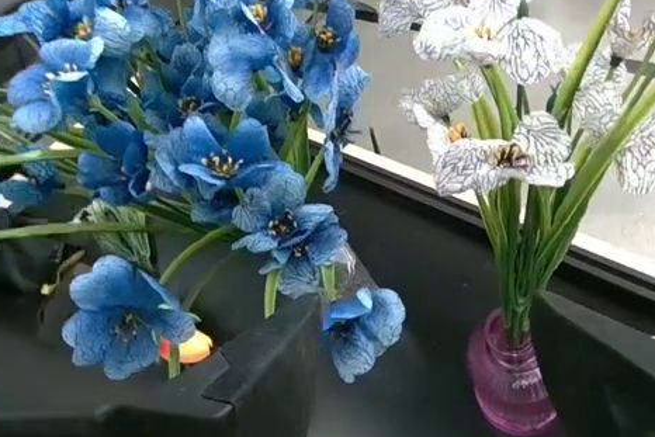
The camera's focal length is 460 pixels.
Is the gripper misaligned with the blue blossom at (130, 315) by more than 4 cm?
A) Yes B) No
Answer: A)
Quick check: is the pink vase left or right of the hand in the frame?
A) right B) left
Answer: A)
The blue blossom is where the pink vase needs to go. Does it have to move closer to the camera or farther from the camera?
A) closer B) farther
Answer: A)
